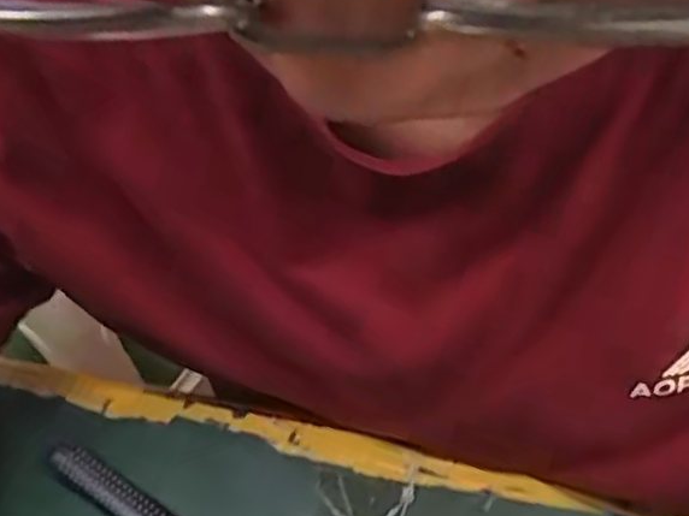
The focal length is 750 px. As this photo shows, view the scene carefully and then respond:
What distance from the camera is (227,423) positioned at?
1.383ft

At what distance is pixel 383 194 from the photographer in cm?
27.3

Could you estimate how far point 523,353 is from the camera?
296 millimetres

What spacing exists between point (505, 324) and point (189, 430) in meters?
0.209

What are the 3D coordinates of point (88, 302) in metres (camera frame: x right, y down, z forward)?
(-0.121, 0.022, 0.356)

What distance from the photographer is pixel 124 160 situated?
297 millimetres

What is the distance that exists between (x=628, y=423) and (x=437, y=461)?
117 mm

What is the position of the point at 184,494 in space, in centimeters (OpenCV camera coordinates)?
(-8.7, 12.9, 39.6)

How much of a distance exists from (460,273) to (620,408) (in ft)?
0.292

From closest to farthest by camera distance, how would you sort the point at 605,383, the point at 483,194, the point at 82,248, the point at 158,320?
the point at 483,194, the point at 605,383, the point at 82,248, the point at 158,320

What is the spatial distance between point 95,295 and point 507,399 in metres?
0.194

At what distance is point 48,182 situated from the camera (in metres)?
0.306

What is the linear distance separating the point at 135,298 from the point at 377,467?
157mm

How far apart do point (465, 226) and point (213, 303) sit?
127 millimetres

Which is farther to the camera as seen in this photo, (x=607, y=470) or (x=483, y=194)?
(x=607, y=470)

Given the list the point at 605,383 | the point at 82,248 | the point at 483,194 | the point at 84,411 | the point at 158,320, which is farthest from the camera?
the point at 84,411

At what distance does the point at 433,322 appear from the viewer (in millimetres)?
301

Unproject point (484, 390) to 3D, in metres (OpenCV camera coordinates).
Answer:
(0.061, 0.058, 0.320)

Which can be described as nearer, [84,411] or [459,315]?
[459,315]

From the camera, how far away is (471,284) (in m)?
0.284

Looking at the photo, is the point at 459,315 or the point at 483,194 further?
the point at 459,315

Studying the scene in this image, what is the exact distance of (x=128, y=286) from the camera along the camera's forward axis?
0.342 metres

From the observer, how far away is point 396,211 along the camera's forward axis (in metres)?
0.277
